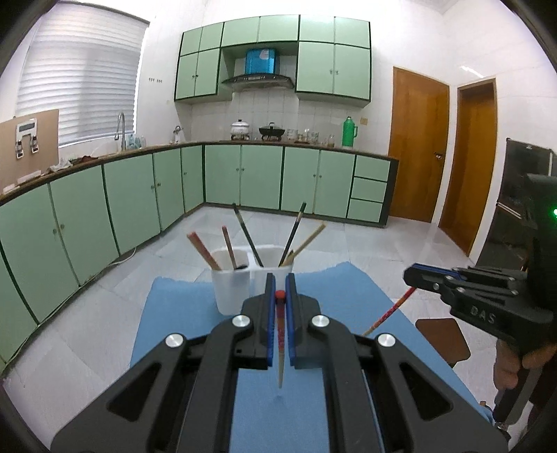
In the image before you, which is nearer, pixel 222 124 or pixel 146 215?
pixel 146 215

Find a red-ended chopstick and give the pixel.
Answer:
(280,334)

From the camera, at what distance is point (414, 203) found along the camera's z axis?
2514 millimetres

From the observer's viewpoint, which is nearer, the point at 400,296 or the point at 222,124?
the point at 400,296

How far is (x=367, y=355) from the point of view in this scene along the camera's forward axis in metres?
0.064

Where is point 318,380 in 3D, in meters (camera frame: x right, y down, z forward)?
(0.060, 0.239, 0.271)

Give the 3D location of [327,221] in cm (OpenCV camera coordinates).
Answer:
(50.1, -7.2, 224.7)

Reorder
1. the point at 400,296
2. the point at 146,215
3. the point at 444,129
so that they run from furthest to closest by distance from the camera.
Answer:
the point at 444,129 > the point at 146,215 > the point at 400,296

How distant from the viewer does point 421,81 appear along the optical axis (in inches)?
72.16

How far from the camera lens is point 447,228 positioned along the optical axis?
2284 mm

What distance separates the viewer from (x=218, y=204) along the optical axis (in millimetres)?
2492

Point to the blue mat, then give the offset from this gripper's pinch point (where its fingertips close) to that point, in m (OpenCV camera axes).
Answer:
[173, 313], offset (-0.216, 0.139, 0.244)

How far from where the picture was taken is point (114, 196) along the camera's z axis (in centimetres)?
112.9

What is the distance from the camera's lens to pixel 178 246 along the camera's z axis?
61.86 inches

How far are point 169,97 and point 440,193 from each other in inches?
149.73

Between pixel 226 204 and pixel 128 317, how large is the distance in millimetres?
1773

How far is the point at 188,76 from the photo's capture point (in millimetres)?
1974

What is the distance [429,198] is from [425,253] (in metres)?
1.199

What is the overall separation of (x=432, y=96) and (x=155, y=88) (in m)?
3.449
